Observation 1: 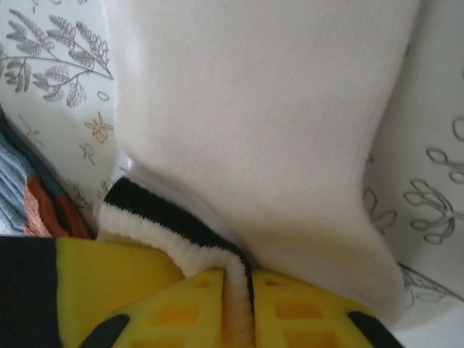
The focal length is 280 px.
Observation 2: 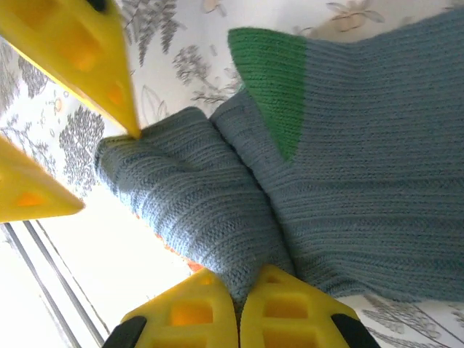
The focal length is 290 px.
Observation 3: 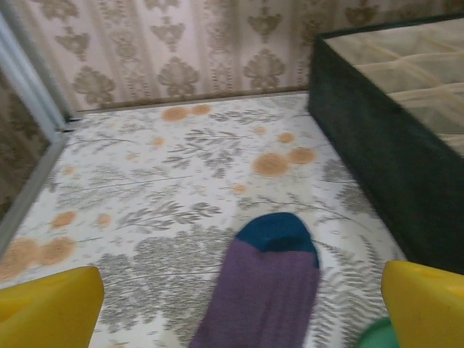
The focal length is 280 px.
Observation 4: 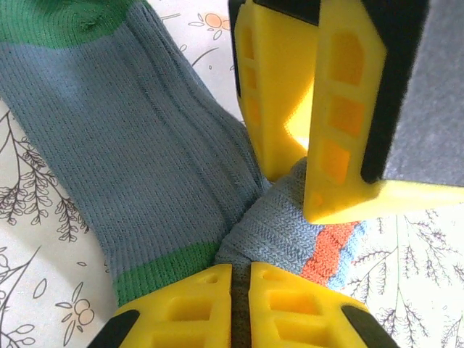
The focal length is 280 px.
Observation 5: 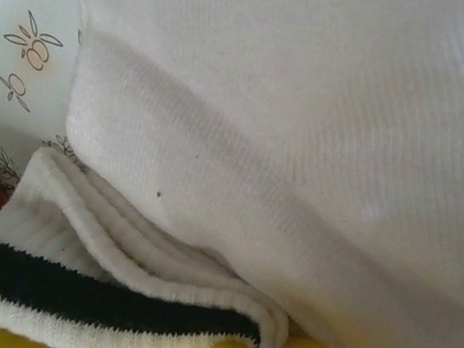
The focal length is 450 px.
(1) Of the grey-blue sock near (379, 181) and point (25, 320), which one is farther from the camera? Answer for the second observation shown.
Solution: Point (25, 320).
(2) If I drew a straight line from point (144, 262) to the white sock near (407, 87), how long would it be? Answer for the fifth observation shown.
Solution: 6.2 centimeters.
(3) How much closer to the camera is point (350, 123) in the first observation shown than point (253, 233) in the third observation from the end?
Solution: 18.1 centimeters.
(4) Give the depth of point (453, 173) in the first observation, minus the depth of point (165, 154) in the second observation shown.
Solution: -3.9 centimeters.
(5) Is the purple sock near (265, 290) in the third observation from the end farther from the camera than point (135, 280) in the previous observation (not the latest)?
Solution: Yes.
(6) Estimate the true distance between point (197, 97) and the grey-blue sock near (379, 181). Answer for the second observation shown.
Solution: 8.8 centimeters.
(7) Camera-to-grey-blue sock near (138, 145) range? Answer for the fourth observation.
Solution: 12.1 centimeters.
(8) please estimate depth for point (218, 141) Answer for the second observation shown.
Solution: 10.3 centimeters.
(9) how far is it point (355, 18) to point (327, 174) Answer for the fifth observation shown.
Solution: 2.6 centimeters.
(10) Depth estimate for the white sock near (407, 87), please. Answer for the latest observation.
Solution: 6.4 centimeters.
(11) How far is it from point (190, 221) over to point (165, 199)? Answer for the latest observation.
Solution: 0.7 centimeters.
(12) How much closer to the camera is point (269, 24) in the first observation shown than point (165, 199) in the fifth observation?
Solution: 2.9 centimeters.
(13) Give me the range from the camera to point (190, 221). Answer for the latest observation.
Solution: 9.2 centimeters.
